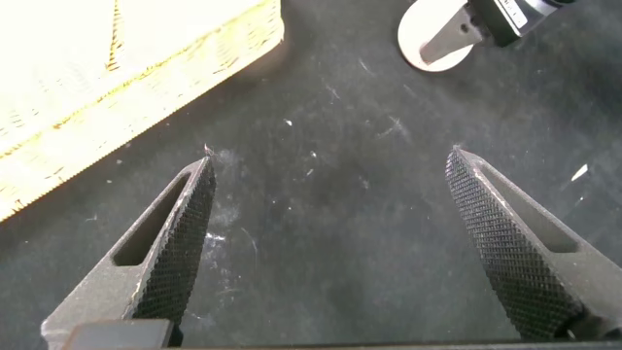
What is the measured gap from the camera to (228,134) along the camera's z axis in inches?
10.73

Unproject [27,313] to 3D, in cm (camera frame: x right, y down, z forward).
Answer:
(-19.8, 10.0, 22.3)

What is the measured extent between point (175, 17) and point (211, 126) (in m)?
0.119

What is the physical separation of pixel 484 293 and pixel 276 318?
6.37 inches

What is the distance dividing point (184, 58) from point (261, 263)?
6.51 inches

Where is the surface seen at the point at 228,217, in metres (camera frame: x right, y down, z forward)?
(-0.061, 0.035, 0.251)

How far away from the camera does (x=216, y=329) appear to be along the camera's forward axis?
0.226m

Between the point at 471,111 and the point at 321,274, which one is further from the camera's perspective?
the point at 471,111

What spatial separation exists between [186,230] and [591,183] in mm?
341

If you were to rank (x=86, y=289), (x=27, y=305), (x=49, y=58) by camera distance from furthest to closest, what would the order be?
(x=49, y=58) → (x=27, y=305) → (x=86, y=289)

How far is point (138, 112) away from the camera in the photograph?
0.247 m

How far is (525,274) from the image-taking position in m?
0.080

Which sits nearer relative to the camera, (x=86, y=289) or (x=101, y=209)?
(x=86, y=289)

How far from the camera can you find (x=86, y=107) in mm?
208

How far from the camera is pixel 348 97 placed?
289 millimetres

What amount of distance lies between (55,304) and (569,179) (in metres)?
0.428

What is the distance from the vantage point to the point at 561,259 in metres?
0.074

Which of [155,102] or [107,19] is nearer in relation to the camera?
[155,102]

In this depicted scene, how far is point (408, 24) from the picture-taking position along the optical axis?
0.294 m

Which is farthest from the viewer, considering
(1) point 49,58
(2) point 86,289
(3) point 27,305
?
(1) point 49,58

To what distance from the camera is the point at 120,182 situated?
255mm

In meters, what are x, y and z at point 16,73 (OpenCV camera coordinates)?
(-0.250, -0.087, 0.270)

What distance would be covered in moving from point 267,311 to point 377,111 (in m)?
0.192
